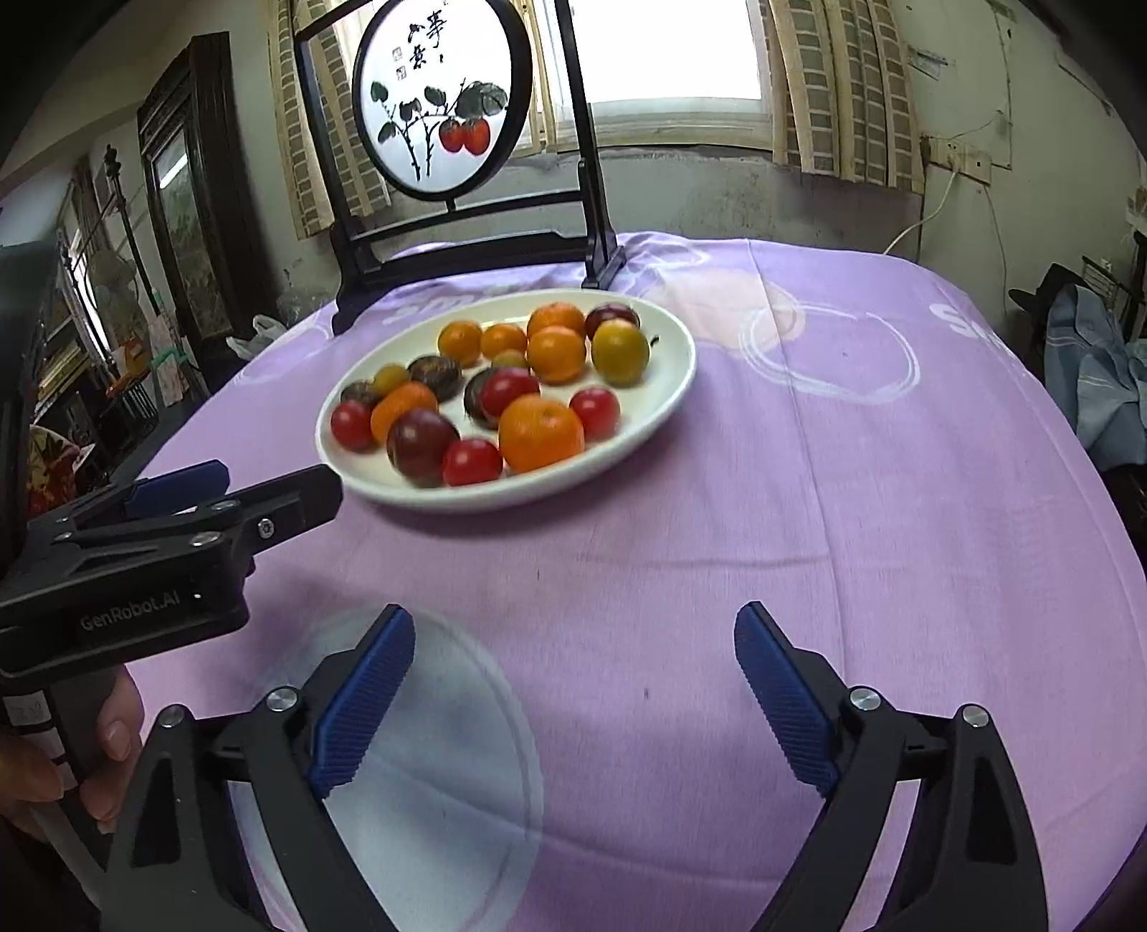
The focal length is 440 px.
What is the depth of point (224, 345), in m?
1.211
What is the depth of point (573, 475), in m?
0.196
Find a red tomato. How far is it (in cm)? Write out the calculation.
Position in the image: (472, 461)
Edge pixels: (443, 465), (501, 456)
Span in pixels = sqrt((501 - 443)^2 + (465 - 456)^2) = 59 px
Physical span ≈ 2.8 cm
Distance from the camera = focal length * physical span / span in pixels = 440 * 2.8 / 59 = 20.9 cm
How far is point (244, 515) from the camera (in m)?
0.089
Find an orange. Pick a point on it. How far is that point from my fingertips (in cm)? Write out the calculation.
Where the fingertips would meet: at (579, 610), depth ≈ 12.9 cm
Orange: at (539, 431), depth ≈ 20.8 cm
Ahead = object depth - fingertip depth = 20.8 - 12.9 = 7.9 cm
Right of the fingertips ≈ -1.8 cm
Down from the fingertips ≈ -6.3 cm
Distance = sqrt(ahead^2 + right^2 + down^2) = sqrt(7.9^2 + (-1.8)^2 + (-6.3)^2) = 10.3 cm
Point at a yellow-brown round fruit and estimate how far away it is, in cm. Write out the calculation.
Position in the image: (619, 348)
Edge pixels: (591, 353), (649, 353)
Span in pixels = 649 - 591 = 58 px
Physical span ≈ 3.7 cm
Distance from the camera = focal length * physical span / span in pixels = 440 * 3.7 / 58 = 28.1 cm
